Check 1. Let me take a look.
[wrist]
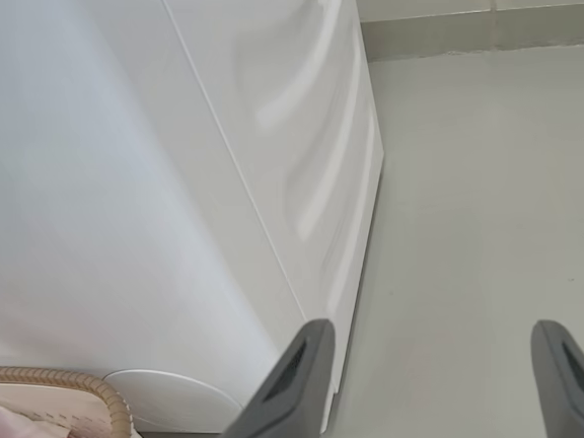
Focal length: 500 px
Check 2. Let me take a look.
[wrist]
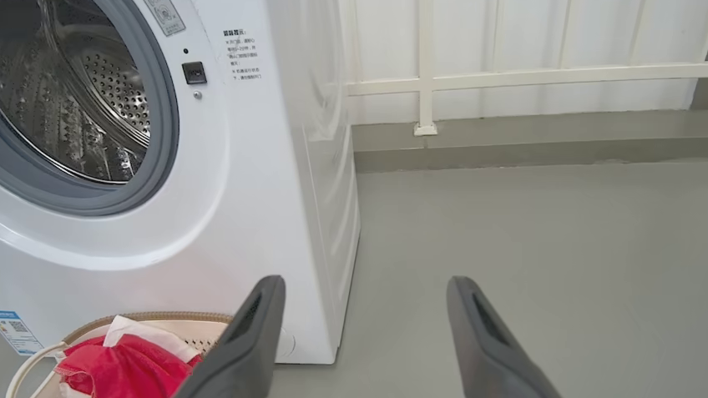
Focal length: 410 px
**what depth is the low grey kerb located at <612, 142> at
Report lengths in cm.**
The depth is 129.5 cm.

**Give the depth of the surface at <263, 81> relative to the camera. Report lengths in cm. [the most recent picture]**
Roughly 46.3 cm.

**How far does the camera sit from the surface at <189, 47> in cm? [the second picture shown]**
It's 47.4 cm away.

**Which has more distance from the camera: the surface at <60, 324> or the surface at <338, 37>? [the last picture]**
The surface at <338, 37>, by depth.

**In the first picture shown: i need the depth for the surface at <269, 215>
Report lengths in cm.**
It's about 37.0 cm away.

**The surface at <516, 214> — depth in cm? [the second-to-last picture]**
Around 64.1 cm.

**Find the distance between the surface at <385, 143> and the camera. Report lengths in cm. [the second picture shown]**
It's roughly 143.9 cm from the lens.

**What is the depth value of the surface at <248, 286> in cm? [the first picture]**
Estimated at 34.1 cm.

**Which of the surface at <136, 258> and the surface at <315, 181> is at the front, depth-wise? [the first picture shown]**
Pretty sure it's the surface at <136, 258>.

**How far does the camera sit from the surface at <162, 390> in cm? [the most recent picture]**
I'd estimate 53.4 cm.

